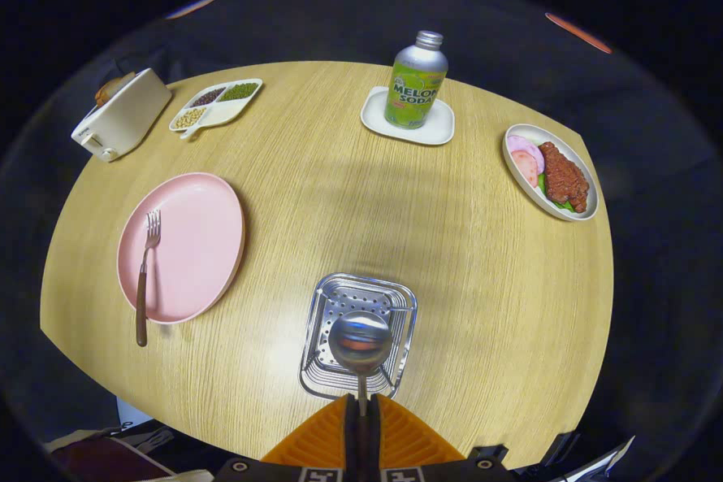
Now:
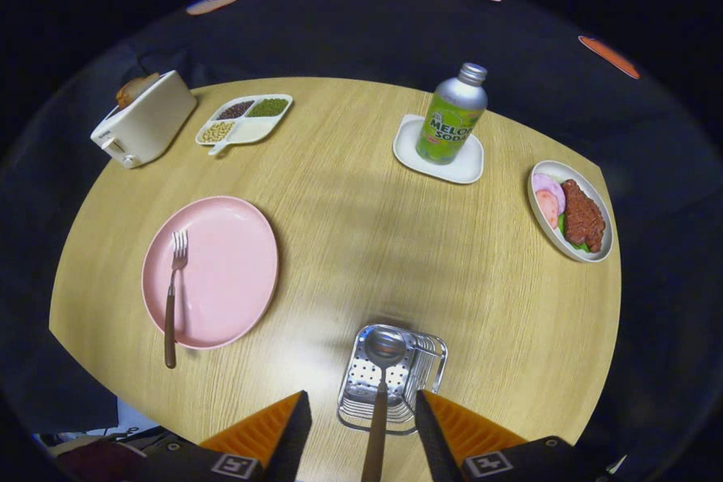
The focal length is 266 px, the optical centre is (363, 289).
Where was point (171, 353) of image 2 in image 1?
[142, 330]
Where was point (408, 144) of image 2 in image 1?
[376, 112]
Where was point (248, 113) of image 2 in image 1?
[219, 98]
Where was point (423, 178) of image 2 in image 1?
[392, 142]
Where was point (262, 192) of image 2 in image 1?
[231, 167]
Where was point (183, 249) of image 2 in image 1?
[155, 228]
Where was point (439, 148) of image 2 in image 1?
[406, 112]
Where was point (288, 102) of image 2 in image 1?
[258, 84]
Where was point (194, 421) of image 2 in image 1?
[174, 405]
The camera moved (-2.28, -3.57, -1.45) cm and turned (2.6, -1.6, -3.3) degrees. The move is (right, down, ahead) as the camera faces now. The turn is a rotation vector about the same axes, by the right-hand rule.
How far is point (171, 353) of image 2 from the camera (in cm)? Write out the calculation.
In image 1: (142, 330)
Lens distortion: too large to triangulate
Depth ≈ 23.5 cm
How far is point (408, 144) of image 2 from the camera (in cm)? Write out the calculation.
In image 1: (376, 112)
Lens distortion: too large to triangulate
Depth ≈ 33.3 cm
